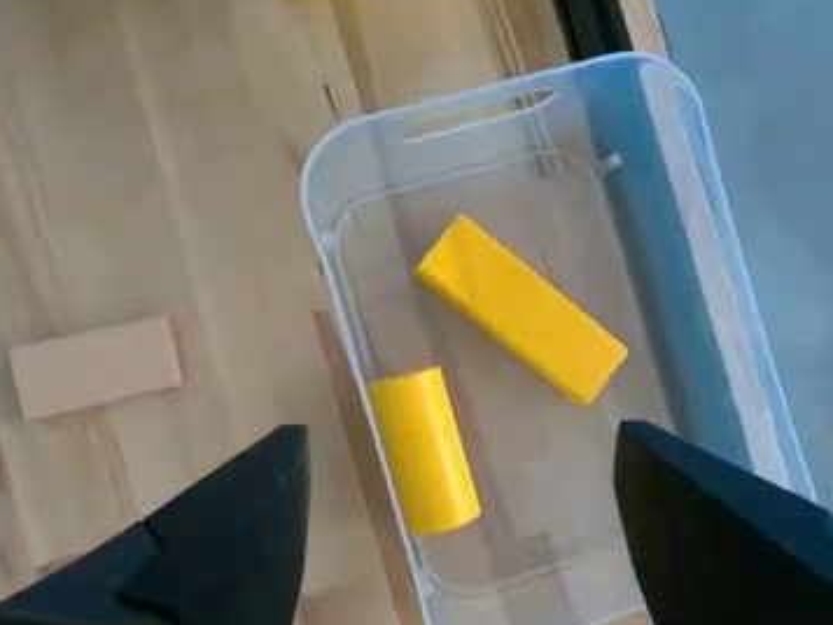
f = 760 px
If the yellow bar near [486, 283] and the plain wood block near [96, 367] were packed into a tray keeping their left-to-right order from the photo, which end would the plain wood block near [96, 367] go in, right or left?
left

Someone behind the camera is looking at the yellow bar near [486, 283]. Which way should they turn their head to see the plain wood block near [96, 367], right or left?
left

